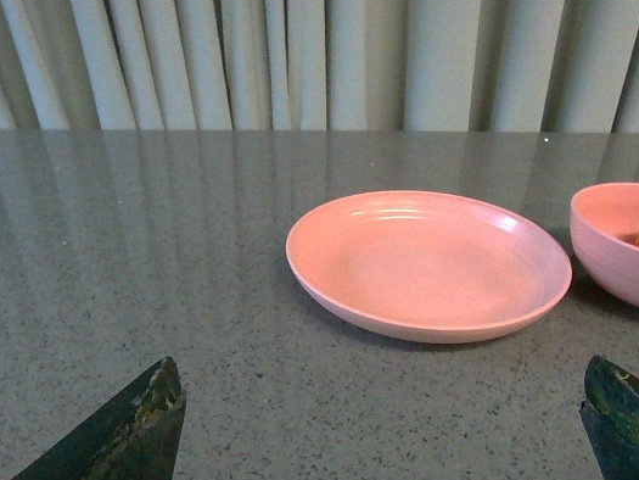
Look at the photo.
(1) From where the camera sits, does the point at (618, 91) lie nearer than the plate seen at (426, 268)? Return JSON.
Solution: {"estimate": false}
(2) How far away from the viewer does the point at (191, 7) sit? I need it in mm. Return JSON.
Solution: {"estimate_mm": 641}
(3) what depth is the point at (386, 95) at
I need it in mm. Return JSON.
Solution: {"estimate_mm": 726}
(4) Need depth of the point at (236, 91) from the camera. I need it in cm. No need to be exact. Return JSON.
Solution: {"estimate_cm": 70}
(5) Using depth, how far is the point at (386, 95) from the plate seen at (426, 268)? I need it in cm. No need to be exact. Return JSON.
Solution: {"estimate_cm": 44}
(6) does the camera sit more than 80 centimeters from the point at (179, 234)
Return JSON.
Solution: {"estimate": false}
